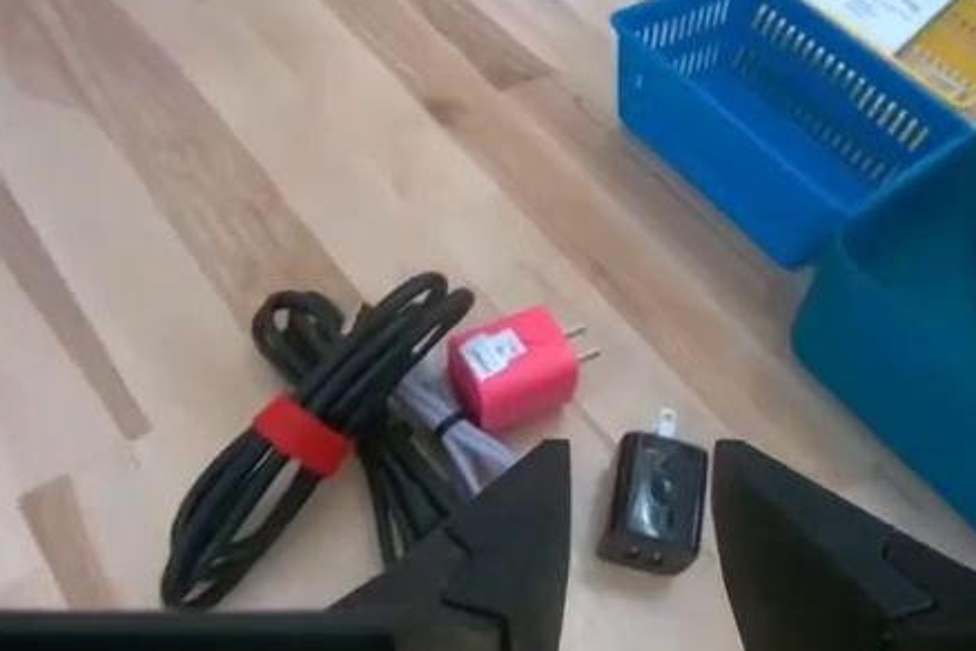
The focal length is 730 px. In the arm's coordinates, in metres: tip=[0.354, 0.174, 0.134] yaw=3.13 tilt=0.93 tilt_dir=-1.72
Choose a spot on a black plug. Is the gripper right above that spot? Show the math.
Black plug: pixel (649, 545)
Where the gripper would land: (519, 642)
Gap right in the picture: about 0.038 m
Gap up in the picture: about 0.026 m
Picture right, in the arm's axes = (cos(yaw), sin(yaw)) = (cos(3.13), sin(3.13)) = (-1.000, 0.012)
Picture up, in the arm's axes = (-sin(yaw), cos(yaw)) = (-0.012, -1.000)
Move = gap right * picture right + gap up * picture up = 0.038 * (-1.000, 0.012) + 0.026 * (-0.012, -1.000) = (-0.038, -0.026) m
New position = tip + move = (0.354, 0.174) + (-0.038, -0.026) = (0.316, 0.148) m
Distance to move = sqrt((-0.038)^2 + (-0.026)^2) = 0.046 m
Lined up (within 0.02 m)? 0.046 >= 0.02, so no
